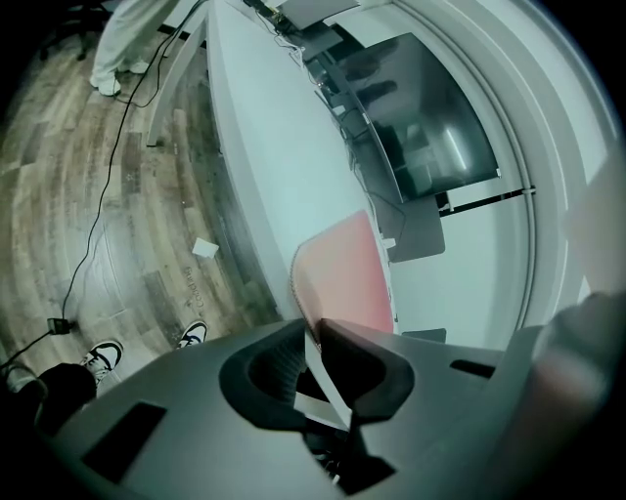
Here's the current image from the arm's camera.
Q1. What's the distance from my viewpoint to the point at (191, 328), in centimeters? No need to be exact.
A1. 56 centimeters

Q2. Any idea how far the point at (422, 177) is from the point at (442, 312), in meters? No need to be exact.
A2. 0.94 meters

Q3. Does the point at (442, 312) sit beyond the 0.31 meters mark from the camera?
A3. Yes

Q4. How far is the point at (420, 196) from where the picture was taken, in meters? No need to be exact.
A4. 0.39 meters

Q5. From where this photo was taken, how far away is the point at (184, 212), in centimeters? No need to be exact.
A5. 64 centimeters

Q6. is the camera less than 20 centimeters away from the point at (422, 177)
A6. No

